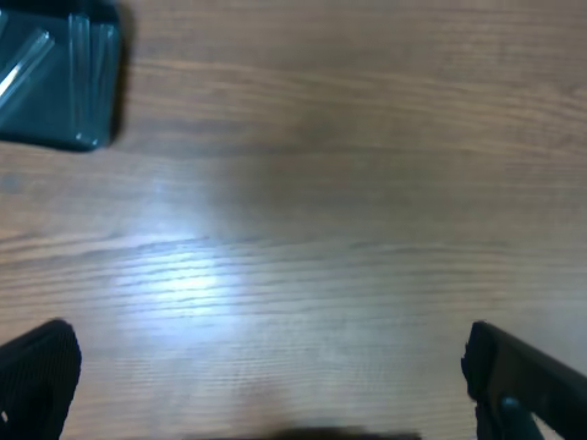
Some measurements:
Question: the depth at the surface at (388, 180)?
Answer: 40.4 centimetres

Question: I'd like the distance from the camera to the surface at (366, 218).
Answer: 40.2 centimetres

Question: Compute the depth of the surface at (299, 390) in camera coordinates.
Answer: 39.9 centimetres

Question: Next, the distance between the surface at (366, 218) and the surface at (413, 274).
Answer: 7.7 centimetres

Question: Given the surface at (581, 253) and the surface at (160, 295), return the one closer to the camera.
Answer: the surface at (160, 295)

